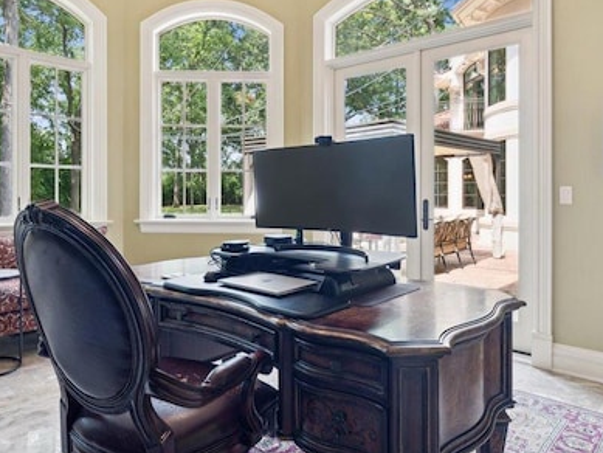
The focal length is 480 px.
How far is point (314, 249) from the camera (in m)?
1.95
